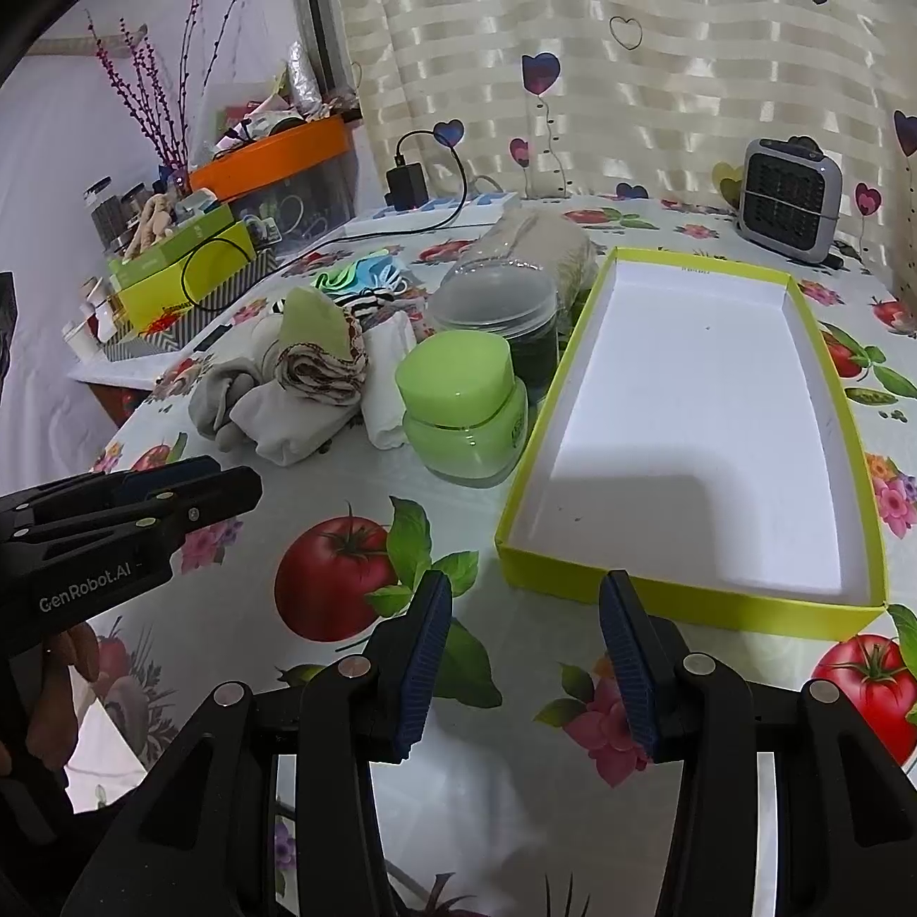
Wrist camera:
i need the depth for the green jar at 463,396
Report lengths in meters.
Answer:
0.168 m
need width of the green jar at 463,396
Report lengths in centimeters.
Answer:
5.5 cm
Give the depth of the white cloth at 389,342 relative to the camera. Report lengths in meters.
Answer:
0.255 m
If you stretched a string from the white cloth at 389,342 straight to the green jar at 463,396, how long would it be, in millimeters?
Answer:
118 mm
